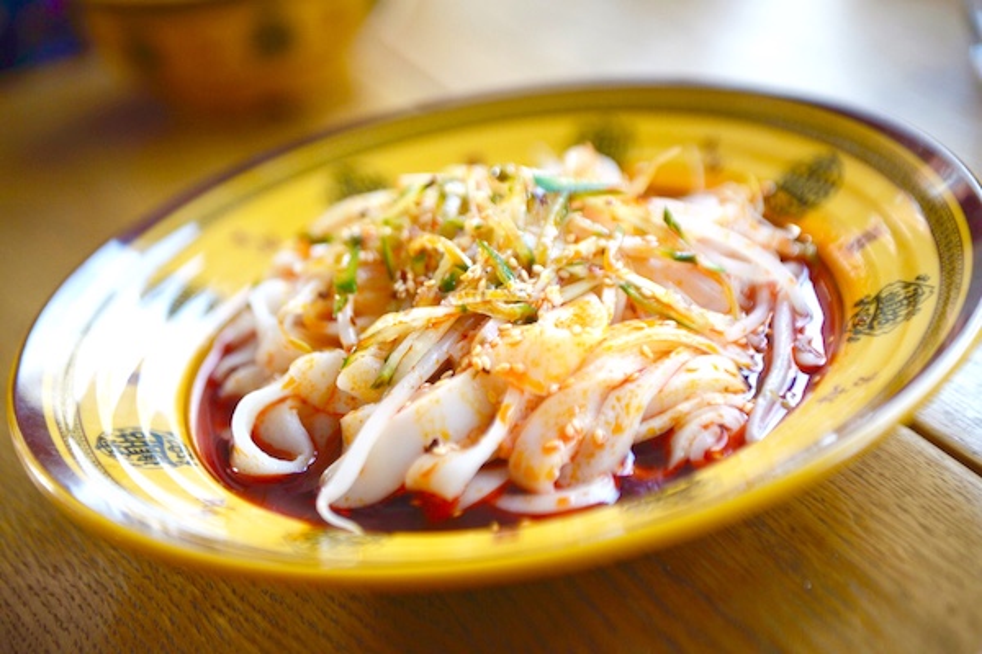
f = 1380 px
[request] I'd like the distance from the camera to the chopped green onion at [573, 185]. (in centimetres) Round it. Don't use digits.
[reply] Thirty-four centimetres.
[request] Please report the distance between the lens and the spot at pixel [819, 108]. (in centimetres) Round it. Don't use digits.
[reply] Thirty-six centimetres.
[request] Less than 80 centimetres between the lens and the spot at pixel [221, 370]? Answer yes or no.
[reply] Yes.
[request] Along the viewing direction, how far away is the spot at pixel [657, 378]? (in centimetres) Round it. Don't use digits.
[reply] Thirty centimetres.
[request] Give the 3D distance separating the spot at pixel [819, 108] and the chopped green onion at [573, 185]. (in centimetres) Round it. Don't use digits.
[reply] Seven centimetres.
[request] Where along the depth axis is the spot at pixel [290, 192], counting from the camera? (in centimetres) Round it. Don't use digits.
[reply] Forty centimetres.
